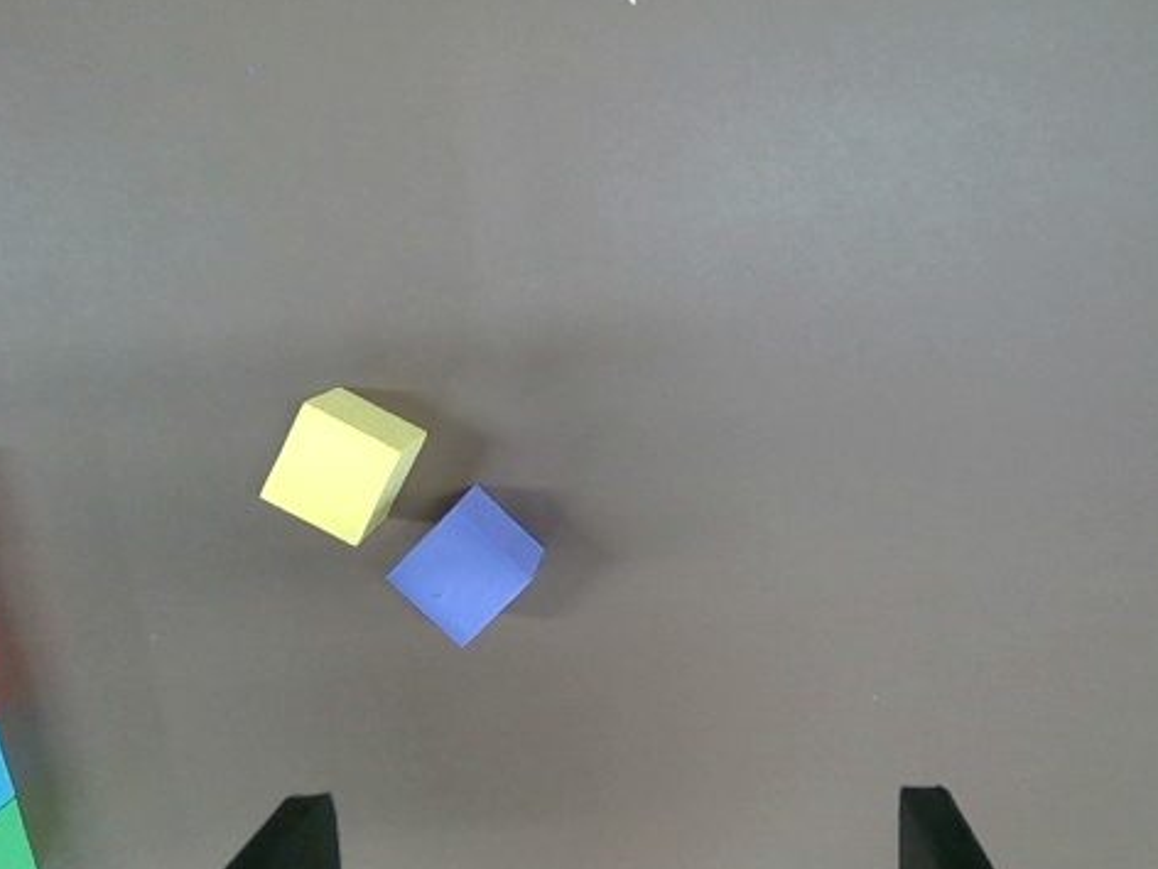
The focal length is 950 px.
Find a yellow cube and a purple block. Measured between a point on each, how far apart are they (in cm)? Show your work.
Yellow cube: pixel (347, 455), depth ≈ 52.2 cm
Purple block: pixel (477, 556), depth ≈ 53.7 cm
Offset in the image plane ≈ 8.9 cm
Depth offset = 53.7 - 52.2 = 1.5 cm
Straight-line distance = √(offset in the image plane² + depth offset²) = √(8.9² + 1.5²) = 9.0 cm
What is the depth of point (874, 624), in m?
0.613
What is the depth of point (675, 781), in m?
0.635
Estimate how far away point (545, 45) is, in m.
0.535
